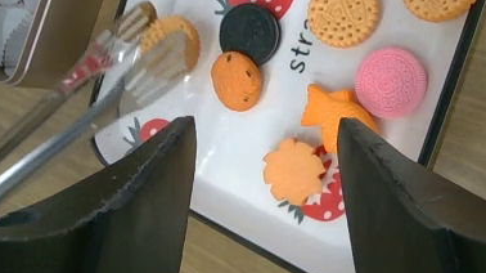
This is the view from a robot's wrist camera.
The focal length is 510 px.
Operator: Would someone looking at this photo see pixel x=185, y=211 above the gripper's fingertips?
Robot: no
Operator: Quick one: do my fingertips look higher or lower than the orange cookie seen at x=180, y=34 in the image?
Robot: lower
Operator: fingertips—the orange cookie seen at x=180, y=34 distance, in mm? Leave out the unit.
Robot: 229
